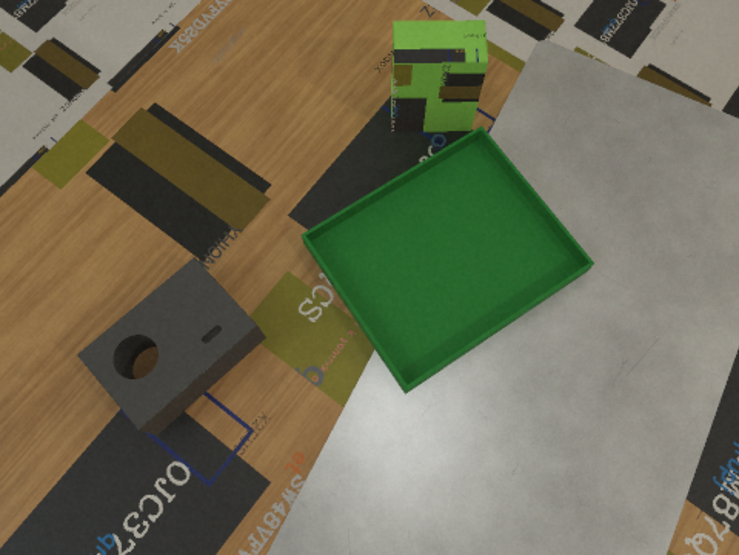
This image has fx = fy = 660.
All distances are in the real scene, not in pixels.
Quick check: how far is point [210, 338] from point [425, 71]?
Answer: 20.4 cm
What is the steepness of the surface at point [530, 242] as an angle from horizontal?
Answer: 0 degrees
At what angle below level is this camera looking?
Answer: 71 degrees
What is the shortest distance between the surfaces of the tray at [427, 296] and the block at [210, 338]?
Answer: 5.3 cm
